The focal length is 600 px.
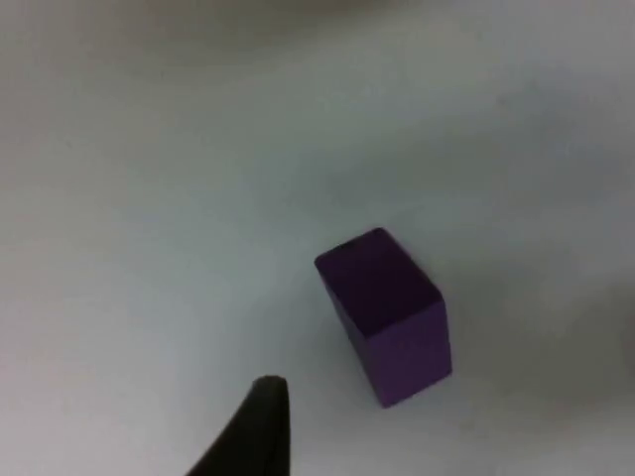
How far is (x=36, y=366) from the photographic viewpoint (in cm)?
19.6

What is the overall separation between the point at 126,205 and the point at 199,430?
80 millimetres

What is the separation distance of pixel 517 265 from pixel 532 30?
0.315 feet

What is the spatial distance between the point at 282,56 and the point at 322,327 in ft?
0.33

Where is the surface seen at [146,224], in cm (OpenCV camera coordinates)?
(-5.9, -1.1, 20.9)

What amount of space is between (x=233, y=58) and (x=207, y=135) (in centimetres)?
3.1

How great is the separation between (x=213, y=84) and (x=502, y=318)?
0.14m

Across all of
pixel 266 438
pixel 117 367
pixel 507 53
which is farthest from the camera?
pixel 507 53

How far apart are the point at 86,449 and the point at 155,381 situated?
2.9 cm

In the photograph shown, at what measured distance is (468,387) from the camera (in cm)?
22.1

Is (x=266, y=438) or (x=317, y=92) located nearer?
(x=266, y=438)

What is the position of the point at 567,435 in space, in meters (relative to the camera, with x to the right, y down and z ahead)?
(0.093, 0.067, 0.226)

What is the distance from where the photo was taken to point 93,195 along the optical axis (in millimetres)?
207

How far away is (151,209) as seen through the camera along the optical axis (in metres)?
0.21

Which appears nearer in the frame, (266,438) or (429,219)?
(266,438)

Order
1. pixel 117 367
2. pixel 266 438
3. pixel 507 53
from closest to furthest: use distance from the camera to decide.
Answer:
pixel 266 438, pixel 117 367, pixel 507 53

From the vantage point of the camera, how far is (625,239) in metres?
0.24

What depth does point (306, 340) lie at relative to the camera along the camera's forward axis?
213mm

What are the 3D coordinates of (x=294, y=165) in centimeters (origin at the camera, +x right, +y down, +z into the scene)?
(-0.8, -3.3, 22.1)

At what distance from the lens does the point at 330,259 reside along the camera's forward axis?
0.713ft

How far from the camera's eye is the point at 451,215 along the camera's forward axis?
9.02 inches

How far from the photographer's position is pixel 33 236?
0.20 m

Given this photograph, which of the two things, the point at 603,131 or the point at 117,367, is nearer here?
the point at 117,367
